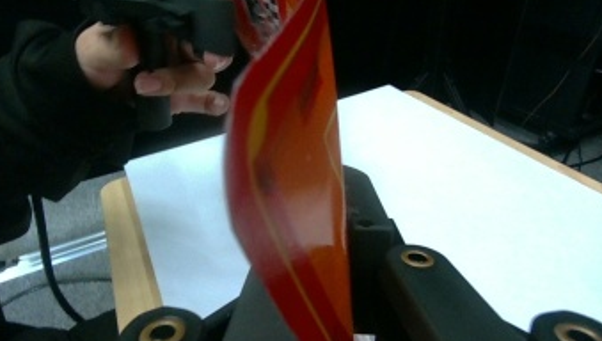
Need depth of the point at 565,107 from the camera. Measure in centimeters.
149 centimeters.

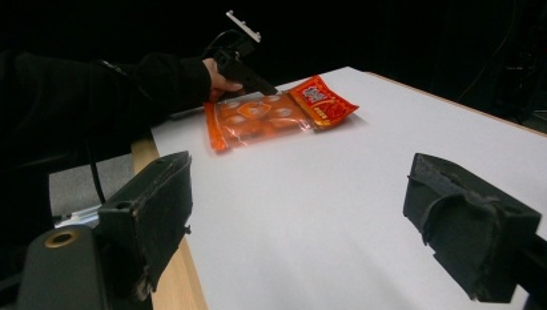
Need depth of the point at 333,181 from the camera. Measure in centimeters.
38 centimeters.

